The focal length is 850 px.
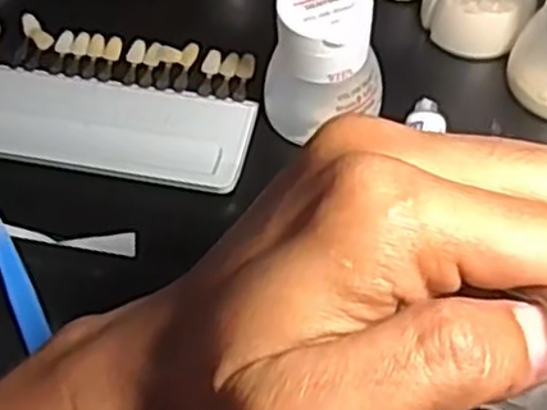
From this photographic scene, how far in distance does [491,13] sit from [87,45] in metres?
0.184

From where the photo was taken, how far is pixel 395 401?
15.5 cm

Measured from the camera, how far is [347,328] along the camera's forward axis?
0.543 feet

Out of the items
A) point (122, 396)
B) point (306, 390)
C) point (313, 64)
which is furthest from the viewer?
point (313, 64)

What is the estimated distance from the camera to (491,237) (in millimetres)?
166

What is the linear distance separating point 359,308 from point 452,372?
0.072 ft

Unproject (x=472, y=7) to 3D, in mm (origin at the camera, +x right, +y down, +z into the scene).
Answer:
(87, -86, 375)

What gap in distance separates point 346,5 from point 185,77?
0.308 ft

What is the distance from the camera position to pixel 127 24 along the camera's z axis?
0.401 metres

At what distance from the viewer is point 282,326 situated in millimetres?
165

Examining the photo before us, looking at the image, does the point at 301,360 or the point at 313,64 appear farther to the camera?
the point at 313,64

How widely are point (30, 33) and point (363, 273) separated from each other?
0.946 ft

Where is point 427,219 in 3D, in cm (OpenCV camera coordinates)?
(3.0, 0.3, 16.5)

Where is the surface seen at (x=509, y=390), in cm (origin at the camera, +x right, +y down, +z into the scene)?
(4.5, 3.5, 16.3)

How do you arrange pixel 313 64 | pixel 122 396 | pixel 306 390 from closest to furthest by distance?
pixel 306 390 → pixel 122 396 → pixel 313 64

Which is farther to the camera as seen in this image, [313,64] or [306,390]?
[313,64]

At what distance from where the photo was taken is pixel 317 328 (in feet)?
0.541

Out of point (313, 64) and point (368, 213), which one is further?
point (313, 64)

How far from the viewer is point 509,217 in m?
0.168

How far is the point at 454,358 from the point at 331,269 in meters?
0.028

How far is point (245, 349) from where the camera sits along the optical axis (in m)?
0.166

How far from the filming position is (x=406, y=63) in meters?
0.440

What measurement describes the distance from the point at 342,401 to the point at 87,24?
0.957 ft
